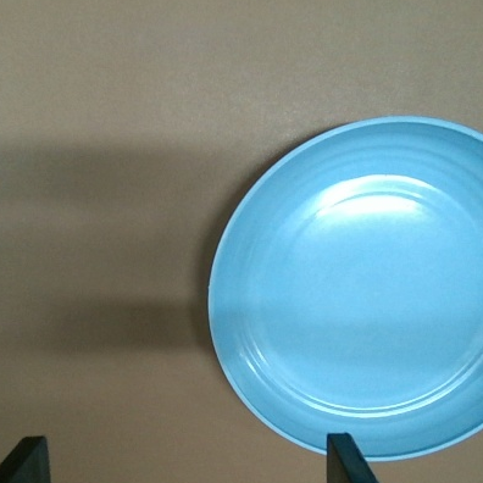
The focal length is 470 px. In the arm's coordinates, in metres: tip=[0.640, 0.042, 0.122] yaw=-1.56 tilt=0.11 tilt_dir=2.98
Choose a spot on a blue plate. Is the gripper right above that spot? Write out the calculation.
Blue plate: pixel (389, 286)
Spot straight below the gripper: (203, 321)
Gap right in the picture ≈ 0.109 m
Gap up in the picture ≈ 0.022 m
Picture right, in the arm's axes = (cos(yaw), sin(yaw)) = (cos(-1.56), sin(-1.56)) = (0.011, -1.000)
Picture up, in the arm's axes = (-sin(yaw), cos(yaw)) = (1.000, 0.011)
Move = gap right * picture right + gap up * picture up = 0.109 * (0.011, -1.000) + 0.022 * (1.000, 0.011) = (0.023, -0.109) m
Goal = tip + move = (0.640, 0.042) + (0.023, -0.109) = (0.663, -0.067) m
Distance to move = sqrt(0.023^2 + (-0.109)^2) = 0.111 m
Lined up (within 0.02 m)? 0.111 >= 0.02, so no
